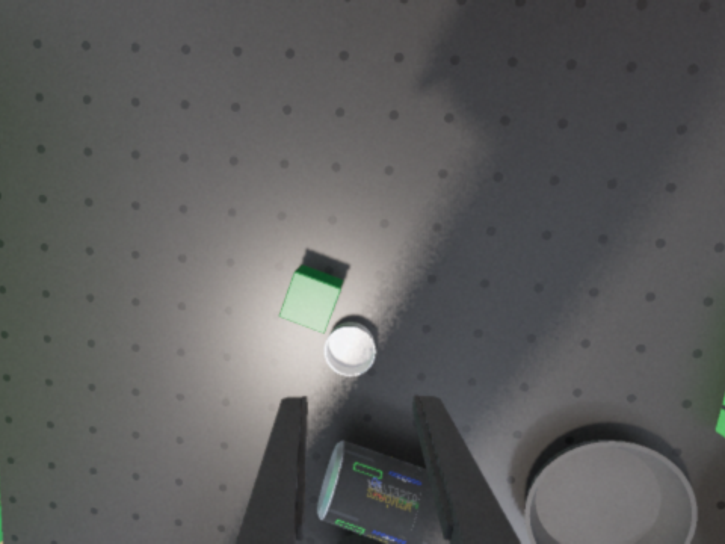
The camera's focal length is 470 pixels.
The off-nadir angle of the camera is 9 deg.
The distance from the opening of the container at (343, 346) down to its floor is 1.6 cm.
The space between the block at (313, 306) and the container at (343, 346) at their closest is 0.7 cm.
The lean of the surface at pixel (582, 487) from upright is 90 deg.
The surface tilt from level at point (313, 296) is 0 deg.
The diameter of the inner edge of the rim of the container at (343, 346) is 4.1 cm.
